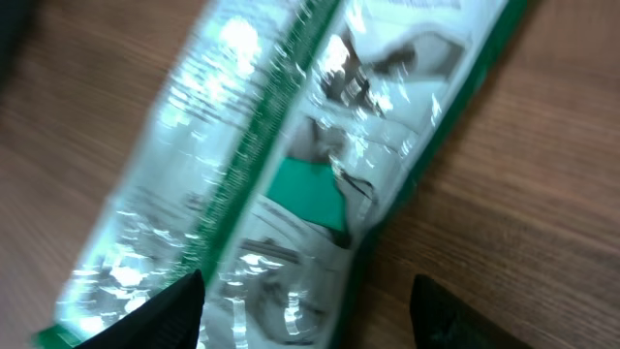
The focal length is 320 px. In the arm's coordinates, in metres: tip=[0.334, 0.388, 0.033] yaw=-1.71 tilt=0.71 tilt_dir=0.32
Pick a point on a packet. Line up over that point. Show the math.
Packet: pixel (320, 88)
Going straight down, the gripper lands at: (323, 282)
Error right in the image ~ -0.002 m
Error up in the image ~ 0.075 m
Image right, in the arm's axes = (cos(yaw), sin(yaw)) = (cos(-1.71), sin(-1.71)) = (-0.139, -0.990)
Image up, in the arm's axes = (-sin(yaw), cos(yaw)) = (0.990, -0.139)
Move = error right * image right + error up * image up = -0.002 * (-0.139, -0.990) + 0.075 * (0.990, -0.139) = (0.075, -0.008) m
Goal = tip + move = (0.334, 0.388) + (0.075, -0.008) = (0.409, 0.380) m
Distance to move = sqrt(0.075**2 + (-0.008)**2) = 0.075 m
Already lined up (within 0.02 m)? 0.075 >= 0.02, so no
